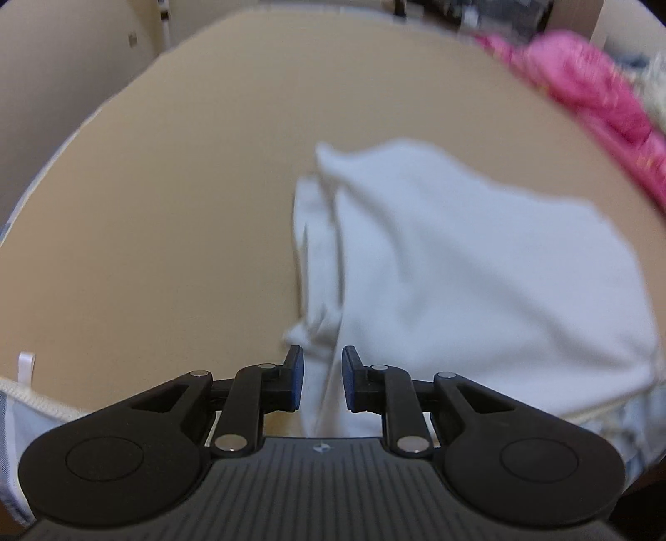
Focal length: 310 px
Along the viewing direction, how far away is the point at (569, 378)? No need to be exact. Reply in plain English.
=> From where the picture was taken, the point at (569, 378) is about 21 cm away.
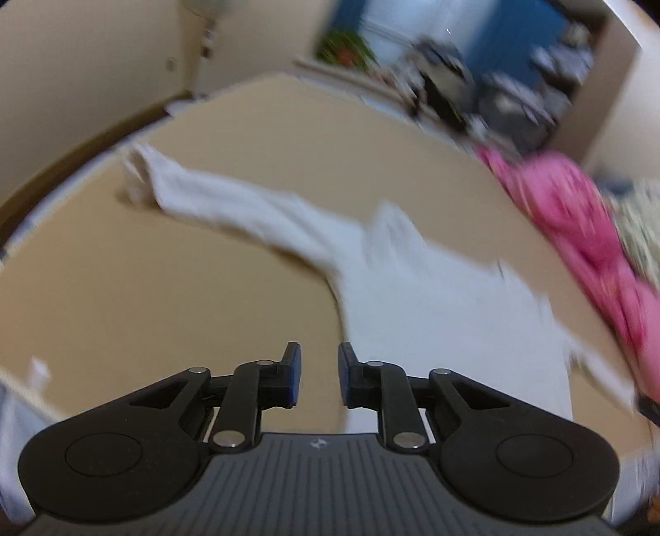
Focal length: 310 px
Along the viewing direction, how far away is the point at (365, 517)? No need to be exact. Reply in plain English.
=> From where the picture was taken, the point at (365, 517) is about 4 cm away.
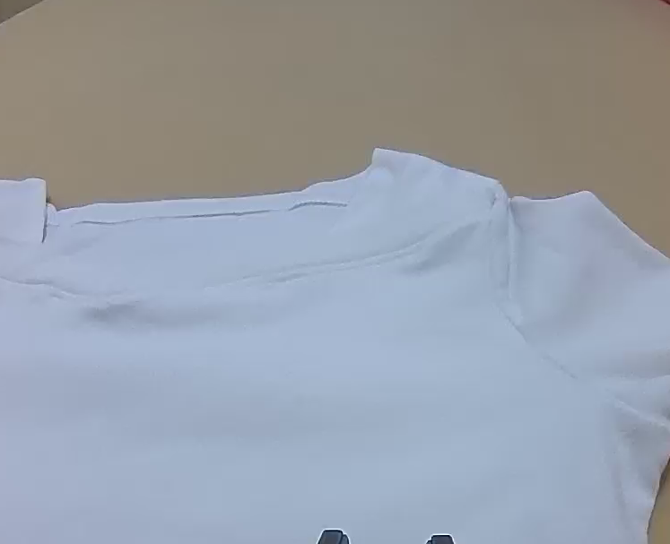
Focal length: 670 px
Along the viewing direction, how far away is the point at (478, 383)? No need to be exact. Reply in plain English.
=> From where the picture was taken, the point at (478, 383) is about 27 cm away.
